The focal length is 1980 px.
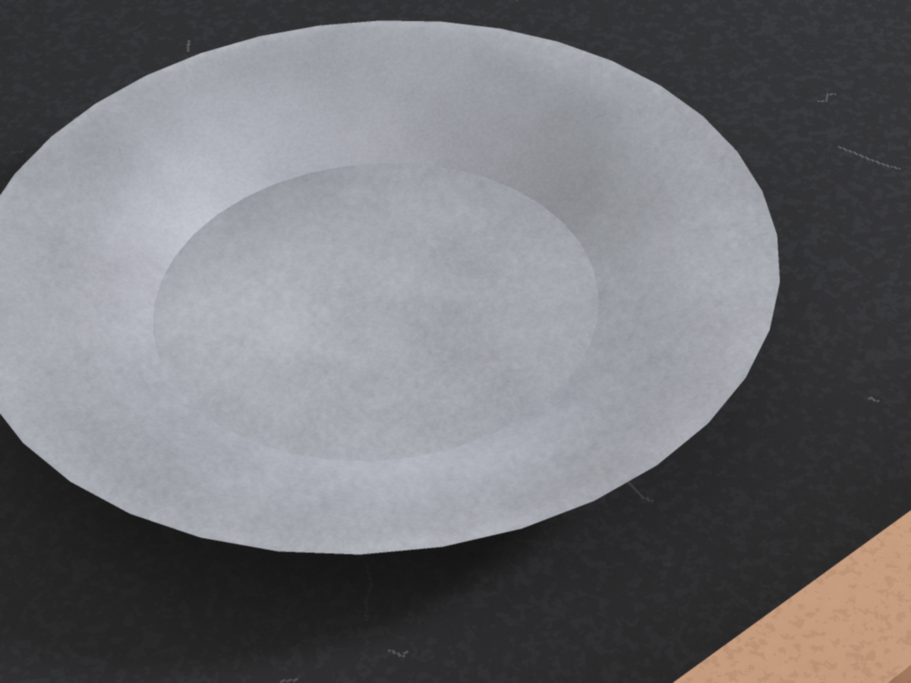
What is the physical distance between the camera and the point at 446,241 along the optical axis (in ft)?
1.412

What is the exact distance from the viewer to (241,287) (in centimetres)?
42.2

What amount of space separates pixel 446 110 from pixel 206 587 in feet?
0.458

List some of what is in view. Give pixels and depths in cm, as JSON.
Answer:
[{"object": "plate", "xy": [377, 287], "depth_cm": 42.0}]

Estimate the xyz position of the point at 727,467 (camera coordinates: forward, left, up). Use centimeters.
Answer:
(38.4, -5.3, -2.4)

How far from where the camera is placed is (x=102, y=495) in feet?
1.177

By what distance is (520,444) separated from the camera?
0.379m

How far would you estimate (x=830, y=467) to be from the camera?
15.07 inches

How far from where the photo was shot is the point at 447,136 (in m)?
0.452

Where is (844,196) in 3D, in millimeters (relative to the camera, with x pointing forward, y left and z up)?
(444, -87, 33)

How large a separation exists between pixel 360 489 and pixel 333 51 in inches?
5.30

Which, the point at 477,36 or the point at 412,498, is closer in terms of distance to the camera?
the point at 412,498

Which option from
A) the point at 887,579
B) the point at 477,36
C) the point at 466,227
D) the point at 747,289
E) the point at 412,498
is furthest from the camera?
the point at 477,36

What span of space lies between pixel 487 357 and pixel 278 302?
0.047 meters

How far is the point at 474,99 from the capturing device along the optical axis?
1.494 feet

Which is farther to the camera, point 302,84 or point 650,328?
point 302,84

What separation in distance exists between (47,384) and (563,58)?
145mm

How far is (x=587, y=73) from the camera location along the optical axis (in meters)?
0.452
